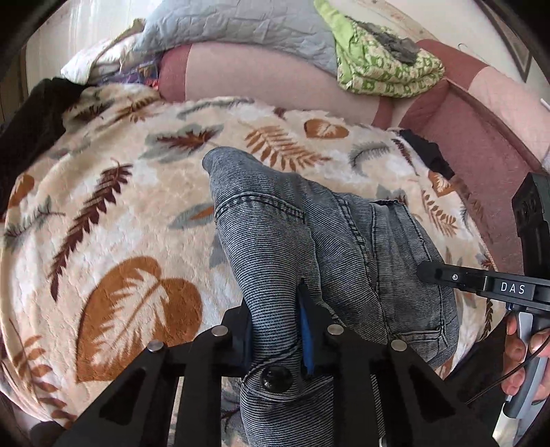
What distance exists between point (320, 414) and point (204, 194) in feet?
0.835

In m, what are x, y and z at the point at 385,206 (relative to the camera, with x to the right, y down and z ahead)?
(0.122, -0.033, 0.206)

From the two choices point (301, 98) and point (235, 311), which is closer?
point (235, 311)

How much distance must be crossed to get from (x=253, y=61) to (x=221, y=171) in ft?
1.627

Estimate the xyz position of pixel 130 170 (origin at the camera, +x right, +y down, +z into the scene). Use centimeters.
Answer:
(-21.3, -9.8, 25.0)

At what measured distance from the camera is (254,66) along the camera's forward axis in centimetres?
43.0

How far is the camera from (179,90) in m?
0.432

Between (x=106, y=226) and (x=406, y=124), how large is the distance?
91.7cm

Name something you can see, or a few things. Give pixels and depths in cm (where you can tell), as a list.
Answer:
- dark button [276,376]: 7.8 cm
- grey quilt [240,31]
- folded green patterned cloth [384,65]

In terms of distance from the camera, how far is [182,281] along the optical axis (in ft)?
0.604

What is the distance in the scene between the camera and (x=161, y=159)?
0.276 meters

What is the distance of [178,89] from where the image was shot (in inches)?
16.95

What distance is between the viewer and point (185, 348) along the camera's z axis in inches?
2.87

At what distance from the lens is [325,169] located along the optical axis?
0.345 m

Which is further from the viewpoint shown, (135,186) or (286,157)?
(286,157)

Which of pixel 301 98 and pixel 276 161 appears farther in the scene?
pixel 301 98

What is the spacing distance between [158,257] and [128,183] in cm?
13.4

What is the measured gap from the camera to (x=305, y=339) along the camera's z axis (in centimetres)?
7.9
